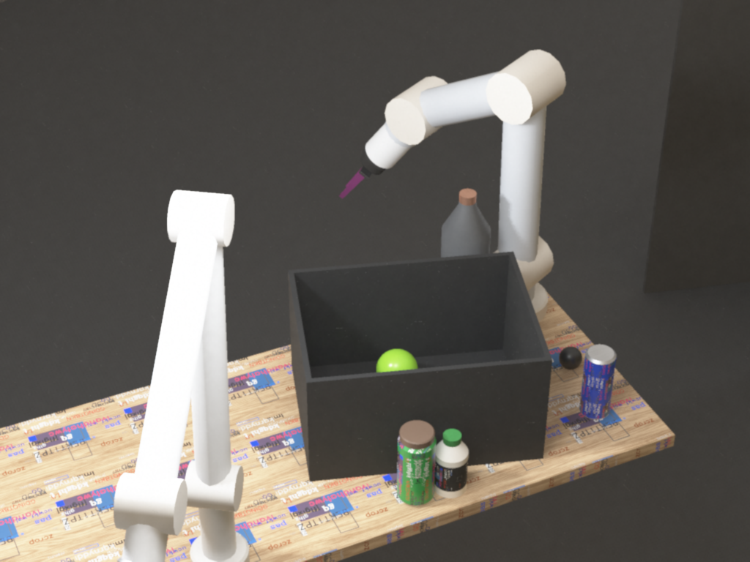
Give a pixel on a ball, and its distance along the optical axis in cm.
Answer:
(570, 358), 285.1 cm

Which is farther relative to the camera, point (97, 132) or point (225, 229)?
point (97, 132)

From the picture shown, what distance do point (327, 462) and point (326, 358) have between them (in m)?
0.293

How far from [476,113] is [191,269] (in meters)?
0.891

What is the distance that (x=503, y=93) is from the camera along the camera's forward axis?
269.9cm

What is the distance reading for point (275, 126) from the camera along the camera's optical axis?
4976 millimetres

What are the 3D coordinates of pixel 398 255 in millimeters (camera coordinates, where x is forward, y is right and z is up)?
(4439, 67, 73)

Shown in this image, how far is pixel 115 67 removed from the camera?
5.269 metres

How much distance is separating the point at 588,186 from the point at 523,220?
190.7 centimetres

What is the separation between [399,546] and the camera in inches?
140.28

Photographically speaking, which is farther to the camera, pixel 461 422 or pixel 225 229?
pixel 461 422

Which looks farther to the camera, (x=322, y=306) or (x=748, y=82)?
(x=748, y=82)

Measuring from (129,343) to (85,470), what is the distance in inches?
58.03

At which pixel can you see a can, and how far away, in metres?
(598, 381), 2.715 metres

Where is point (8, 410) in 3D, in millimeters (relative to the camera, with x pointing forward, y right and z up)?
(3920, -908, -322)

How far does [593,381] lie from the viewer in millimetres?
2717

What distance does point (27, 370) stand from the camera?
404.1 cm

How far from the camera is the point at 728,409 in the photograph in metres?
3.930

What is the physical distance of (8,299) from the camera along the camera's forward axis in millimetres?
4274
